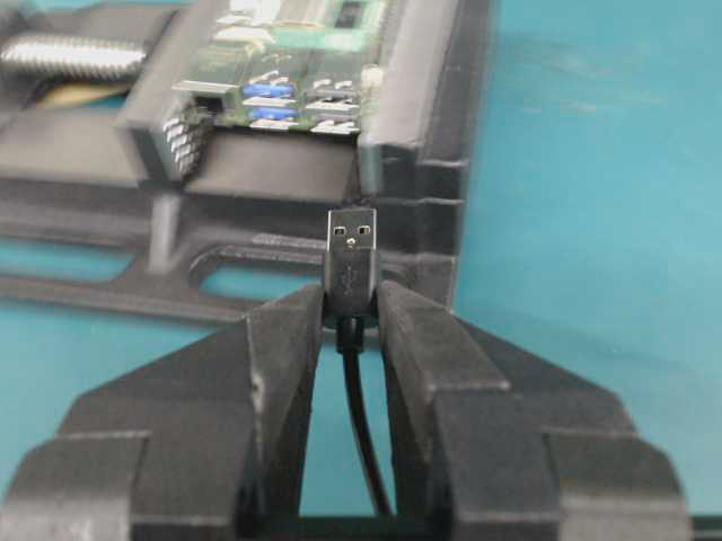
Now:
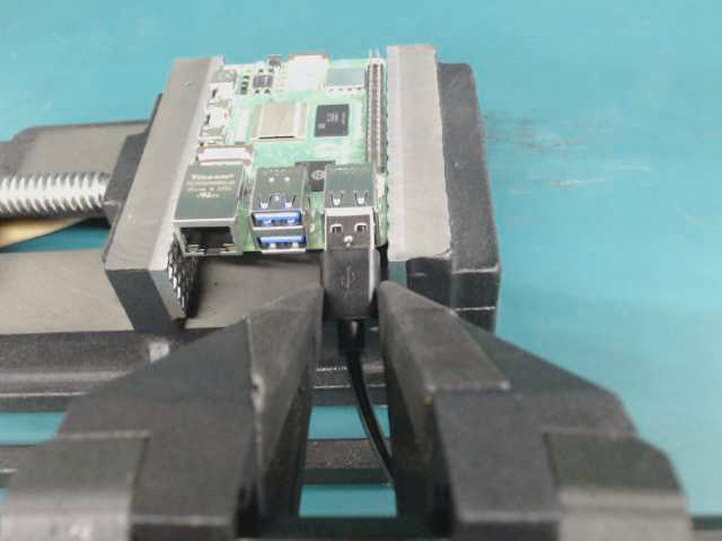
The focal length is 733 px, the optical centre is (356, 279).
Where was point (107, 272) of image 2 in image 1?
[116, 129]
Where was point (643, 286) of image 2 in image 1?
[628, 211]
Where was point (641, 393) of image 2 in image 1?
[598, 305]
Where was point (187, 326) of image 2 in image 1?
[186, 190]
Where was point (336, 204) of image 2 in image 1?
[319, 84]
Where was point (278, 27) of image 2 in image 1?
out of view
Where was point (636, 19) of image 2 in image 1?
out of view
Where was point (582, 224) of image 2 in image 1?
[585, 147]
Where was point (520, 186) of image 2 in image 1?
[534, 106]
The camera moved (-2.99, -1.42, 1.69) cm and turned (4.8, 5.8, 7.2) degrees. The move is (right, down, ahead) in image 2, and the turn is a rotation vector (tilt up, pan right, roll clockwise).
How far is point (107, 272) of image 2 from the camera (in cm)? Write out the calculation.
Same point in image 1: (116, 129)
Lens distortion: small
Without the rotation = (116, 129) rotated by (-4.8, -5.8, -7.2) degrees = (21, 224)
Shift in x = 21 - 107 = -86 px
Pixels from centre = 21 - 356 = -335 px
Depth = (focal length * move right - pixels from centre * move ahead) / shift = (733 * (-2.99) - (-335) * 1.69) / (-86) = (-2191.67 - (-566.15)) / (-86) = -1625.52 / (-86) = 18.9 cm
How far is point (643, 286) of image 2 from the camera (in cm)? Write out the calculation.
Same point in image 1: (628, 211)
Lens distortion: small
Without the rotation = (628, 211) rotated by (-4.8, -5.8, -7.2) degrees = (539, 246)
Shift in x = 539 - 643 = -104 px
Pixels from centre = 539 - 356 = 183 px
Depth = (focal length * move right - pixels from centre * move ahead) / shift = (733 * (-2.99) - 183 * 1.69) / (-104) = (-2191.67 - 309.27) / (-104) = -2500.94 / (-104) = 24.0 cm
